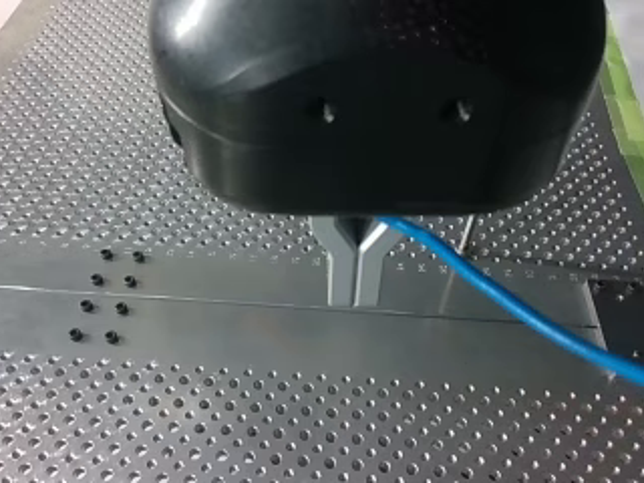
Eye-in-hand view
How far from the camera would you say the point at column 262, row 310 is (mm)? Approximately 536 millimeters
How far from the camera would you say the point at column 107, row 391 is (mm)? Approximately 478 millimeters
How far from the camera would you say the point at column 33, row 85 is (mm)? Approximately 751 millimeters
How far from the camera would you say the point at column 164, row 188 is (mm)? Approximately 637 millimeters
How far from the camera would you say the point at column 596, row 236 is (mm)? Approximately 612 millimeters
How far from the camera would you say the point at column 626, row 246 is (mm)? Approximately 606 millimeters
Is the point at column 580, row 242 nearer than 500 millimeters to the camera or not? Write 1 for yes and 0 for no. 0
Tell me the distance between the point at column 164, row 188 and the point at column 626, row 246. (in mm) Approximately 467 millimeters
